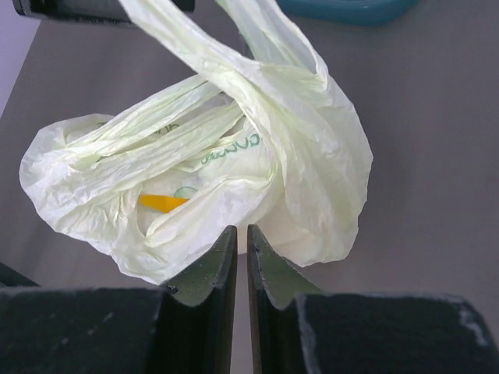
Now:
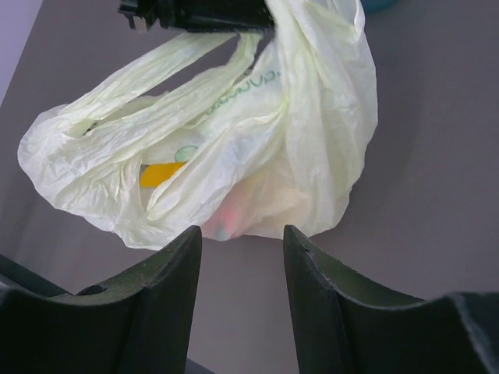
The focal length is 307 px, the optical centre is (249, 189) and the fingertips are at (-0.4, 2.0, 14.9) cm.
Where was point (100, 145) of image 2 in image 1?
[104, 176]
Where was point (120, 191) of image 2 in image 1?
[119, 216]
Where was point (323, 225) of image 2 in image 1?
[331, 257]
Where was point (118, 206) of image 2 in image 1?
[116, 231]
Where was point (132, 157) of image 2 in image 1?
[133, 186]
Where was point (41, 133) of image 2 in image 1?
[47, 162]
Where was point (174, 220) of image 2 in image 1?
[169, 251]
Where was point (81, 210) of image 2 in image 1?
[80, 234]
